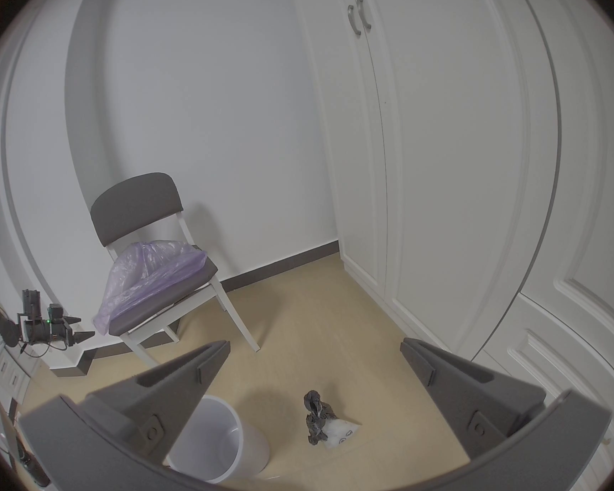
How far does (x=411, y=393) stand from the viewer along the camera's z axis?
43.6 cm

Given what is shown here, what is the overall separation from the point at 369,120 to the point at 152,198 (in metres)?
0.843

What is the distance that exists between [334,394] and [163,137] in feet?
4.288

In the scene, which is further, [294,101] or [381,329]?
[294,101]

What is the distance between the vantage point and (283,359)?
0.660 m

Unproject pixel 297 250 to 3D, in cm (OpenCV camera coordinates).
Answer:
(-5.8, 3.4, 117.6)

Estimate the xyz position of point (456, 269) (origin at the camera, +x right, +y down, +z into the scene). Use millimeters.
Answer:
(340, 53, 341)

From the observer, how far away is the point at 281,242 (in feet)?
3.659

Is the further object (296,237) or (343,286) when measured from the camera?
(296,237)

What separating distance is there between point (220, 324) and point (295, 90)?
4.228ft

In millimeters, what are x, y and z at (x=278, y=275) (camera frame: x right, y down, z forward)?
(-187, 190, 1178)

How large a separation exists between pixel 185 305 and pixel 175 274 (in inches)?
3.92

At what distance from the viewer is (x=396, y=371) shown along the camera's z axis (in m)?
0.518

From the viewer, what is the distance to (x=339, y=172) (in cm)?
74.1

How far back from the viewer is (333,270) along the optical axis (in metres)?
1.108

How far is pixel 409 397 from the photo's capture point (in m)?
0.426

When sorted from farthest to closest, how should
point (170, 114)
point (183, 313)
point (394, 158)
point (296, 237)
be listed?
1. point (296, 237)
2. point (170, 114)
3. point (183, 313)
4. point (394, 158)

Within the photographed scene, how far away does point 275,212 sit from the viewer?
40.54 inches

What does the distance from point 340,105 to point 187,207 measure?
85.2cm

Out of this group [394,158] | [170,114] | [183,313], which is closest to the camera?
[394,158]

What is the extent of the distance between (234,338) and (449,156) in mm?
1014

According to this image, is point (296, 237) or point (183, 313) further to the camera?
point (296, 237)

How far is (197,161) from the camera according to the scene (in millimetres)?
796
